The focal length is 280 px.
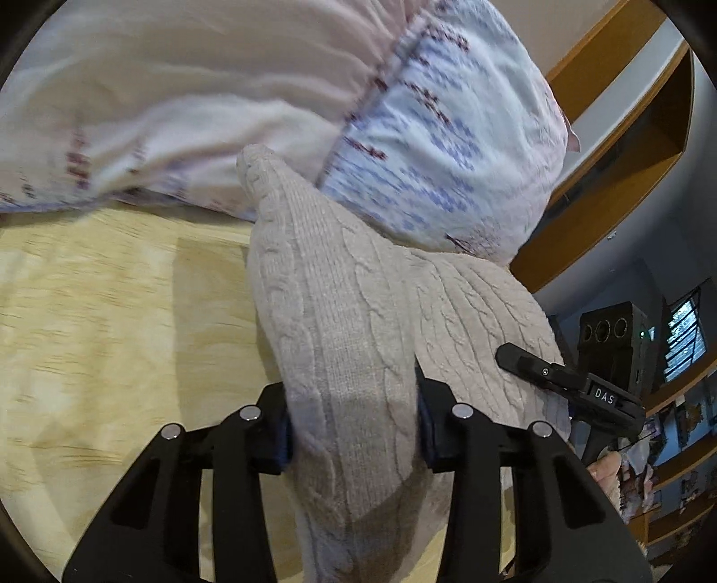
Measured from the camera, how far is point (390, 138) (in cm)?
23.9

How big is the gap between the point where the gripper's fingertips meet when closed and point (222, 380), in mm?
91

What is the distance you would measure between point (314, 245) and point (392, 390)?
0.057 m

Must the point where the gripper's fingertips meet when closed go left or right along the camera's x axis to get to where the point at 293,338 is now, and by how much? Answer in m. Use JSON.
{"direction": "left", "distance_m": 0.020}

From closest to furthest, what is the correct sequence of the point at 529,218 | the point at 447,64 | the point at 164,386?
the point at 164,386
the point at 447,64
the point at 529,218

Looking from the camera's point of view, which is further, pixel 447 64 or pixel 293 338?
pixel 447 64

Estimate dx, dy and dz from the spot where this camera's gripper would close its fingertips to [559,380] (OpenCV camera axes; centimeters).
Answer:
(14.3, 2.7, 1.9)

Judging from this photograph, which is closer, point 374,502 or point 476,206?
point 374,502

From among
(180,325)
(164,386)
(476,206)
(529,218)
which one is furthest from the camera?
(529,218)

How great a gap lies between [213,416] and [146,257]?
12.4 centimetres

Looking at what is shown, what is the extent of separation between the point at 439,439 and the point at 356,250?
0.236 ft

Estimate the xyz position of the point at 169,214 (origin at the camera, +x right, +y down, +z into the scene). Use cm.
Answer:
(-16.4, -6.9, 19.3)

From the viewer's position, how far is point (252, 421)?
0.074 meters

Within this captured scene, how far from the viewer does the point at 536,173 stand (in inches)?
12.40

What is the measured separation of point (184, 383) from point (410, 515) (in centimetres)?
14.2

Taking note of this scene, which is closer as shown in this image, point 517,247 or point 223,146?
point 223,146

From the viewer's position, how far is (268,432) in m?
0.074

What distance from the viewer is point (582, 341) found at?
0.724 ft

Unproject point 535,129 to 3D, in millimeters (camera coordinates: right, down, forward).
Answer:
(251, -230, 277)

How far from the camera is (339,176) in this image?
26.1 centimetres

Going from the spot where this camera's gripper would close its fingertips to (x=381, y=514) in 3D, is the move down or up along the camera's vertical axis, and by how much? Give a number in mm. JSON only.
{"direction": "down", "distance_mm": 40}

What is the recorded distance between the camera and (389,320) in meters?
0.092

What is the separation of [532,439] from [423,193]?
26.5 centimetres

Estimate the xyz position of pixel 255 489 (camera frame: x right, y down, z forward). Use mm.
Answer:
(-25, 48, 51)

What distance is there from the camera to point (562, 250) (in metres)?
1.350

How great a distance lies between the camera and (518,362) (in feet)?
0.550
